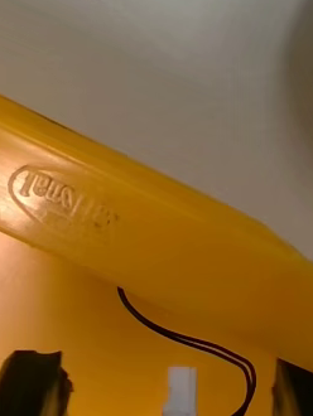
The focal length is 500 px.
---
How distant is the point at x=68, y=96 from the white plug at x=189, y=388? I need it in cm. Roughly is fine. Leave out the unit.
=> 9
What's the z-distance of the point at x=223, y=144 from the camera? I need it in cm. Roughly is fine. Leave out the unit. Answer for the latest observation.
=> 14
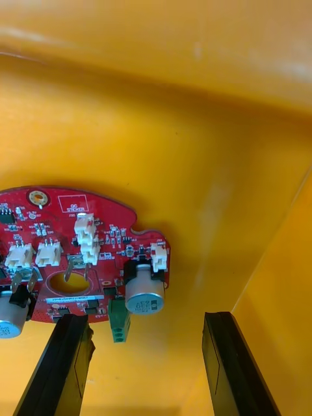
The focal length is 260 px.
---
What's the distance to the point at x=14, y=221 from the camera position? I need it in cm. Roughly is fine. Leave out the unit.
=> 9
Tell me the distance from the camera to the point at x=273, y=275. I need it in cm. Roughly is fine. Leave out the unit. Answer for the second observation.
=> 12
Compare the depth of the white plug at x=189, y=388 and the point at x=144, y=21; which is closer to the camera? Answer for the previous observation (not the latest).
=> point at x=144, y=21
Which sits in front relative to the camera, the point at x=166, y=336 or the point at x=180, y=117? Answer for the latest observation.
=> point at x=180, y=117
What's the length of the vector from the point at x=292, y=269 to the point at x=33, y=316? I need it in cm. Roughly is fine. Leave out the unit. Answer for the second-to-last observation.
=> 9
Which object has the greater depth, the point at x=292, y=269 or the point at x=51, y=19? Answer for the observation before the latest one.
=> point at x=51, y=19
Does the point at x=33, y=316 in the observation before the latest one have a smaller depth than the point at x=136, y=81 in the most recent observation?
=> No.
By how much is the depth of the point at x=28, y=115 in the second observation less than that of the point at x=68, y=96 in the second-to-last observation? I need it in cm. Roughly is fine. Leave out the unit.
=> 5
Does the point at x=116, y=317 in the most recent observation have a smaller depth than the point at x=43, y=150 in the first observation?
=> No.
